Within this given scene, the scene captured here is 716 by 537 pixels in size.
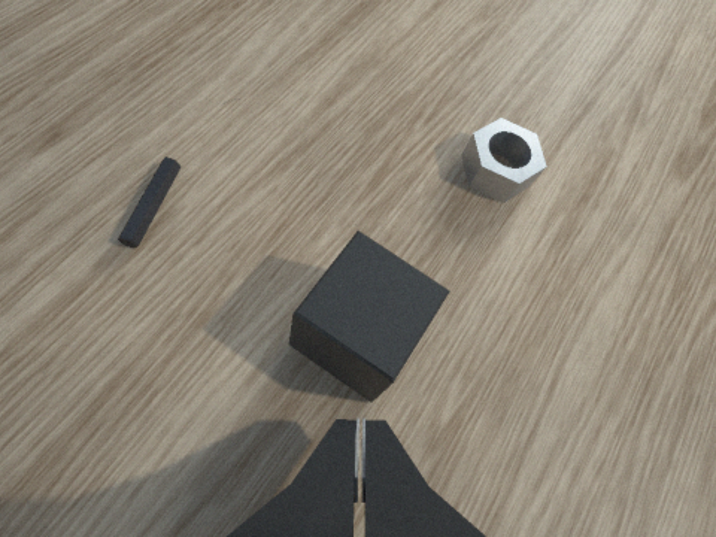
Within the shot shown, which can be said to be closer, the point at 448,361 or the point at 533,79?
the point at 448,361

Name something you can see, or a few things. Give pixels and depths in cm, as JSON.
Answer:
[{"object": "nut", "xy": [510, 149], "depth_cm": 24.6}, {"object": "block", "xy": [366, 316], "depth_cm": 16.4}]

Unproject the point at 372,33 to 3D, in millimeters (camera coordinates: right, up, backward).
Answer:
(8, 127, -273)

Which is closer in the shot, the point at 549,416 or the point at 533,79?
the point at 549,416

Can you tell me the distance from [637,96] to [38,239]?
1.020ft

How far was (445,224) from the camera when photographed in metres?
0.230

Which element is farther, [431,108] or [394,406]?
[431,108]

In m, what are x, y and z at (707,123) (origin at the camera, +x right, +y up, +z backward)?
(0.200, 0.083, -0.288)

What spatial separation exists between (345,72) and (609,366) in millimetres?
187

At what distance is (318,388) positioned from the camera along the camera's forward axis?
0.191m

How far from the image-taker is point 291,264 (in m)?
0.210

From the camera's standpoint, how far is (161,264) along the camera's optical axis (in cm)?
20.1

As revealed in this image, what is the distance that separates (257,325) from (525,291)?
117mm

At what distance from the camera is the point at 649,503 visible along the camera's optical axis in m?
0.193

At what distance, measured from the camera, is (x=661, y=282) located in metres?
0.237

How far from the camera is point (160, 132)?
0.226 metres

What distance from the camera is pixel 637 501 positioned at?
0.193 metres

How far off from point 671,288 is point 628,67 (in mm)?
142
